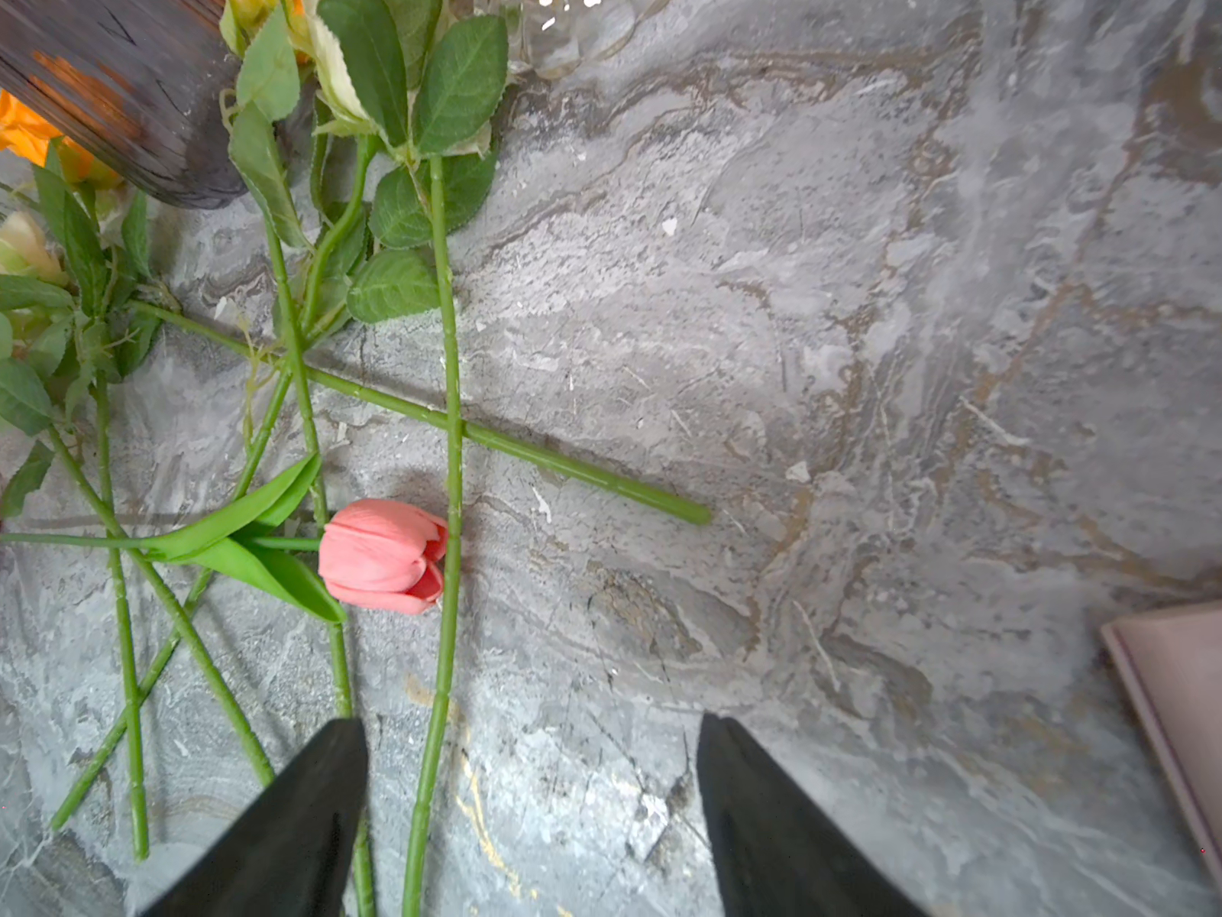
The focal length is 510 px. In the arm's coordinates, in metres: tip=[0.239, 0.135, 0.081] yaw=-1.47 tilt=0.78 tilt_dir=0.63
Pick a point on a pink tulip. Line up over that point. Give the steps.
Pink tulip: pixel (383, 542)
Going straight down, the gripper lands at: (642, 669)
Gap right in the image ≈ -0.079 m
Gap up in the image ≈ 0.035 m
Image right, in the arm's axes = (cos(yaw), sin(yaw)) = (cos(-1.47), sin(-1.47)) = (0.101, -0.995)
Image up, in the arm's axes = (-sin(yaw), cos(yaw)) = (0.995, 0.101)
Move = gap right × image right + gap up × image up = -0.079 × (0.101, -0.995) + 0.035 × (0.995, 0.101) = (0.027, 0.082) m
New position = tip + move = (0.239, 0.135) + (0.027, 0.082) = (0.266, 0.217) m
Length of the move = √(0.027² + 0.082²) = 0.086 m
Lined up before moving (within 0.02 m)? 0.086 ≥ 0.02, so no
